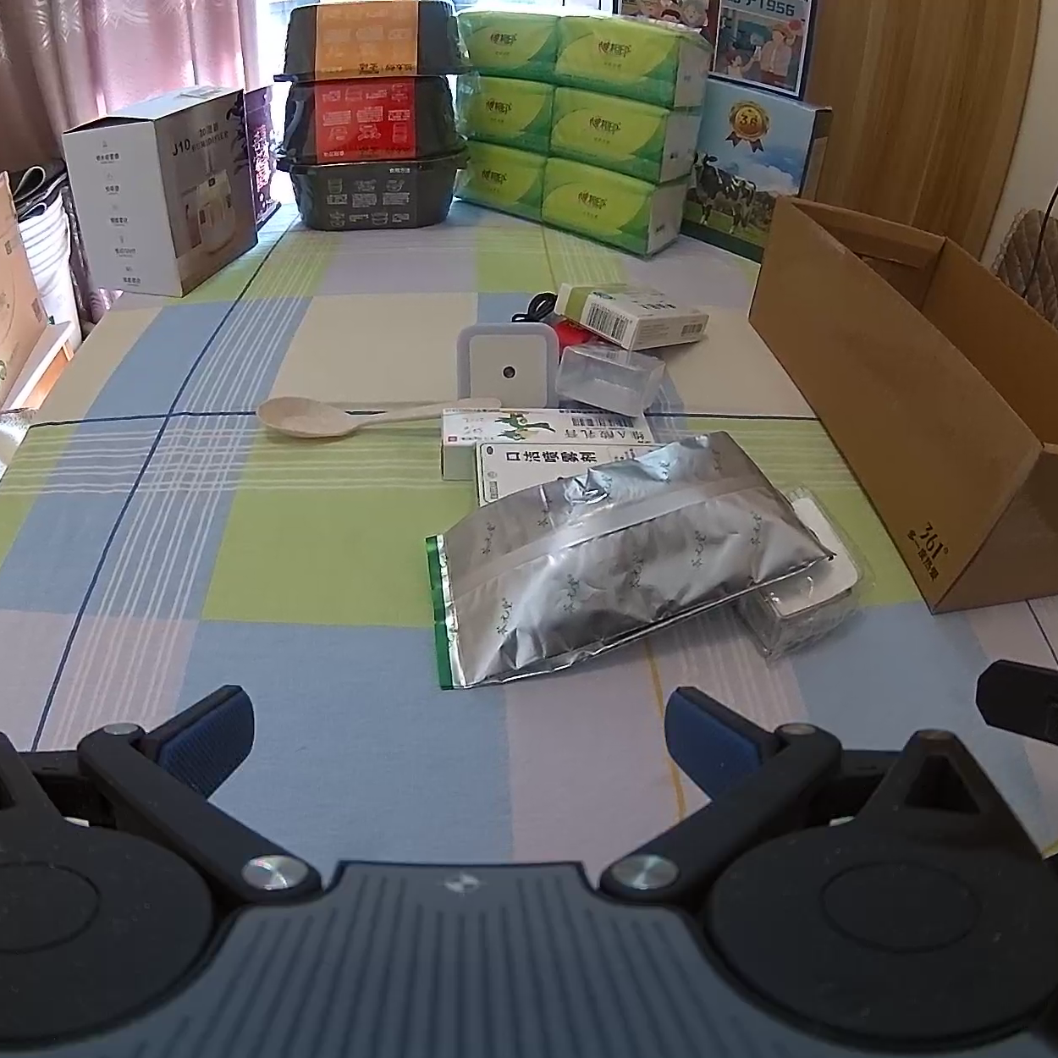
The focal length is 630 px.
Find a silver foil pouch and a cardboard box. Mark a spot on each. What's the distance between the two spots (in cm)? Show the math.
Silver foil pouch: at (559, 570), depth ≈ 26.8 cm
Cardboard box: at (997, 456), depth ≈ 23.4 cm
Difference across the image ≈ 23.9 cm
Depth difference = 26.8 − 23.4 = 3.4 cm
Distance = √(difference across the image² + depth difference²) = √(23.9² + 3.4²) = 24.1 cm
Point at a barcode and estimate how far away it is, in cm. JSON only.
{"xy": [602, 318], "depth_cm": 41.7}
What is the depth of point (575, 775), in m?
0.243
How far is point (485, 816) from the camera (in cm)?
23.1
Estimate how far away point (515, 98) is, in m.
0.554
